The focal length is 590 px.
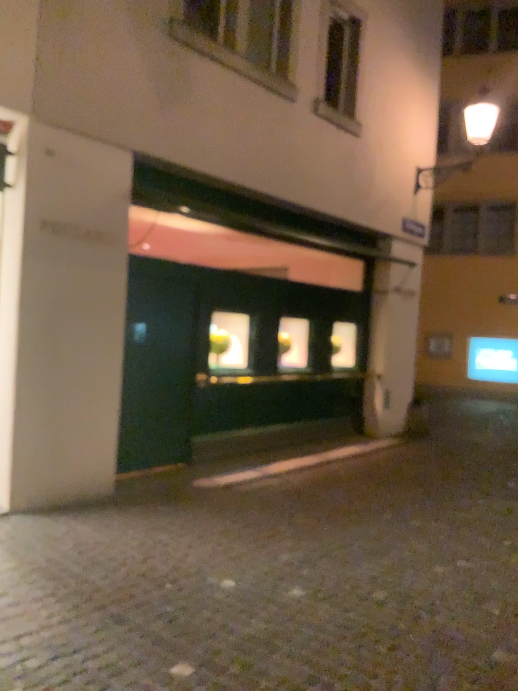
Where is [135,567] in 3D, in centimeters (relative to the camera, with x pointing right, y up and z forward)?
(-80, -148, 378)

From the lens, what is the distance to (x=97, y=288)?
16.4ft

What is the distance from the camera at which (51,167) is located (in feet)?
15.9

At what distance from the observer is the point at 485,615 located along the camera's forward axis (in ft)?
10.8

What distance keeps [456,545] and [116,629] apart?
2567 millimetres

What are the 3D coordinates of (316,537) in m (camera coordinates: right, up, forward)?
(0.44, -1.52, 4.45)

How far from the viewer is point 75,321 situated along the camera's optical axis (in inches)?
192

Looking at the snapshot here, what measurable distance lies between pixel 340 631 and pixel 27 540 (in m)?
2.31

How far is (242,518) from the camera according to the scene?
482 centimetres

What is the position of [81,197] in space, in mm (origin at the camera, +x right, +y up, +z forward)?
(-1486, 1182, 4914)

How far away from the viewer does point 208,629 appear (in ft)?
9.95

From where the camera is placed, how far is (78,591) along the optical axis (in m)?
3.42

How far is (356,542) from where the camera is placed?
4.34 meters

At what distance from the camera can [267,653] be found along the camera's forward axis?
2801 mm
